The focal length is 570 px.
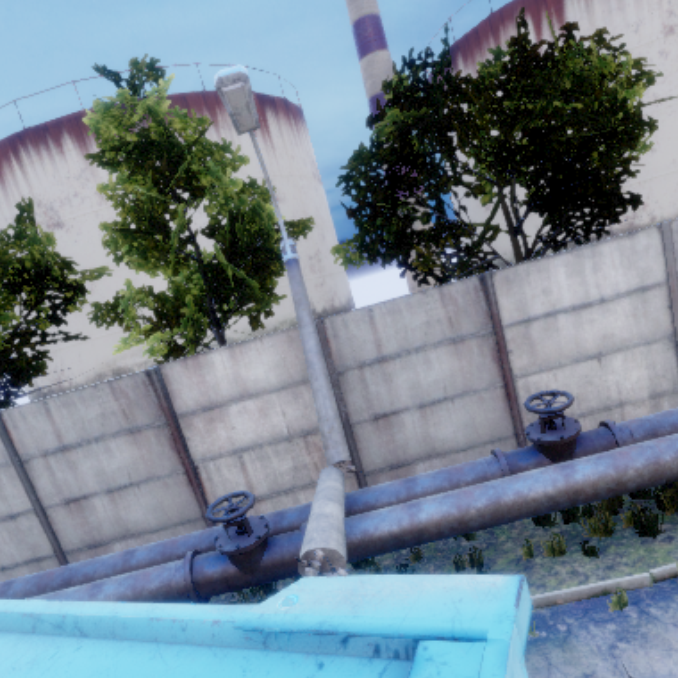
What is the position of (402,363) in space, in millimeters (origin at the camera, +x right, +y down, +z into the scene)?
(1086, 472, 9820)

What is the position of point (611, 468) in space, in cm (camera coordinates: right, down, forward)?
(338, 163, 688)

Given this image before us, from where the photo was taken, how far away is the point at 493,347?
977cm

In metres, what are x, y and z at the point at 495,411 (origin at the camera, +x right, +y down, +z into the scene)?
(2.73, 1.31, 9.86)

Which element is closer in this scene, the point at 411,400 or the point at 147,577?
the point at 147,577

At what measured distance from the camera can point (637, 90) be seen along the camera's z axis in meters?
13.9

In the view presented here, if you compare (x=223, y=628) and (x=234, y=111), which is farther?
(x=234, y=111)

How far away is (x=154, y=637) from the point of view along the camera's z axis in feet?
9.21

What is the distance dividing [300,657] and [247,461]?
309 inches

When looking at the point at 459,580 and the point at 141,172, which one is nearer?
the point at 459,580

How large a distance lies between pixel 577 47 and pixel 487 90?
214 centimetres

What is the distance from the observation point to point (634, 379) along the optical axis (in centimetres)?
975

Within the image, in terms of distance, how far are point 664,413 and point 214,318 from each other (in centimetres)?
1161

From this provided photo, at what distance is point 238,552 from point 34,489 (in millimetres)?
5290

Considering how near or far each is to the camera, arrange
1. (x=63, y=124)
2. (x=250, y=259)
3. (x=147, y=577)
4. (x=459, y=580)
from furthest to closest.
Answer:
(x=63, y=124) > (x=250, y=259) > (x=147, y=577) > (x=459, y=580)

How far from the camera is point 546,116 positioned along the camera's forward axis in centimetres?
1284

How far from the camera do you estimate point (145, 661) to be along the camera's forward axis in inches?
106

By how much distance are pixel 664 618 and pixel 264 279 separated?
11.8 metres

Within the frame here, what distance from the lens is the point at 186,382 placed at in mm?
9911

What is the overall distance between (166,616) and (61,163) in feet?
257

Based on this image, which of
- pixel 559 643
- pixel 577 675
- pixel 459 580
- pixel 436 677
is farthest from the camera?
pixel 559 643

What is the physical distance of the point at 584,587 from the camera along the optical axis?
6.25 metres

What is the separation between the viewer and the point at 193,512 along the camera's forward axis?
33.1ft
